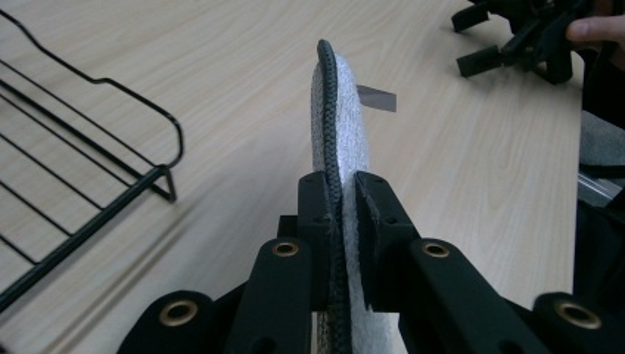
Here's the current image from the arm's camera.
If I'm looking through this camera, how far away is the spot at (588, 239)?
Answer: Approx. 0.340 m.
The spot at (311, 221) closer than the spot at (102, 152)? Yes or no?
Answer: Yes.
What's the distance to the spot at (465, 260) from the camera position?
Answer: Approx. 0.067 m.
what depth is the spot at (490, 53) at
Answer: Approx. 0.336 m.
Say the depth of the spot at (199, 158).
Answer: Approx. 0.233 m.
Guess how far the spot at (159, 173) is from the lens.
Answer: Approx. 0.172 m.
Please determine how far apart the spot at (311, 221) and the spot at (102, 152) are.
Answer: Approx. 0.201 m.
